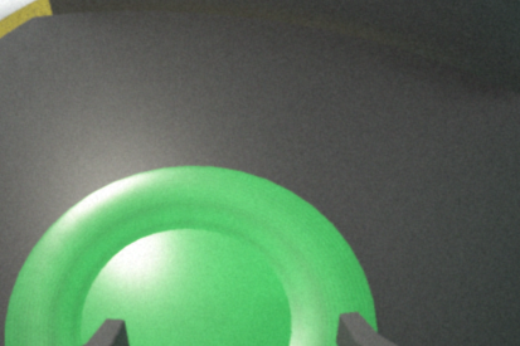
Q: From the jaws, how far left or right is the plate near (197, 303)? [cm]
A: 1.8 centimetres left.
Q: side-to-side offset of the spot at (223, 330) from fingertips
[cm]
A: 0.4 centimetres left.
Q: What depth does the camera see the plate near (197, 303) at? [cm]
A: 17.2 centimetres.
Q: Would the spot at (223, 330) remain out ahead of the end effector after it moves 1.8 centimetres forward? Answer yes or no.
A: Yes.
